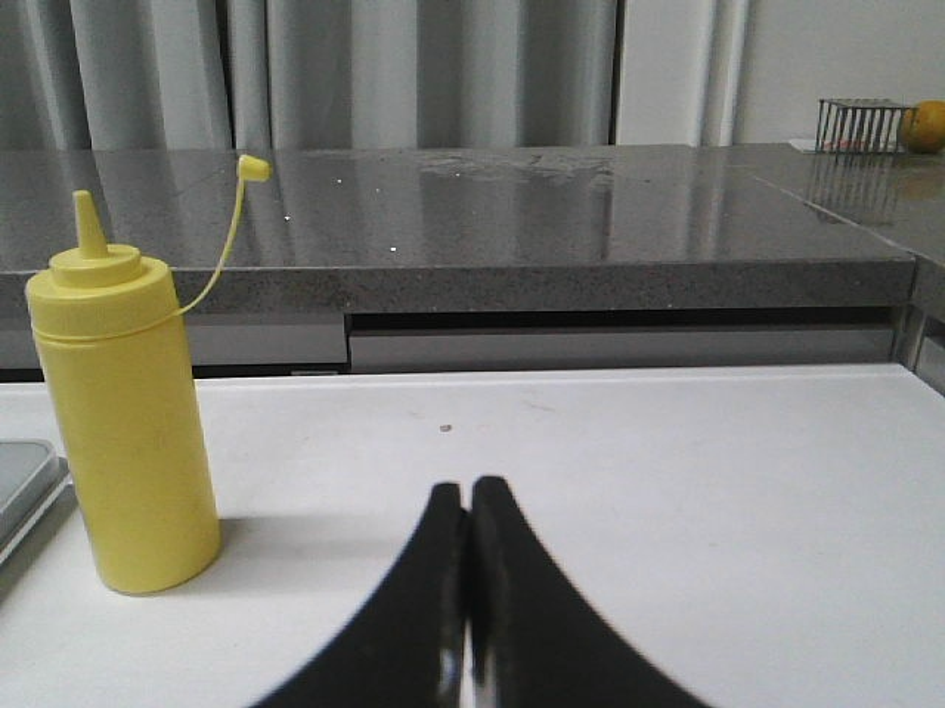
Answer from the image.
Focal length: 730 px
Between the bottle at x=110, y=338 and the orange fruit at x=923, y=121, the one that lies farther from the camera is the orange fruit.
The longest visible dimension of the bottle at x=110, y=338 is 19.7 centimeters.
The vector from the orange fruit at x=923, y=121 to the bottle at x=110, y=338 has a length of 107.4 centimeters.
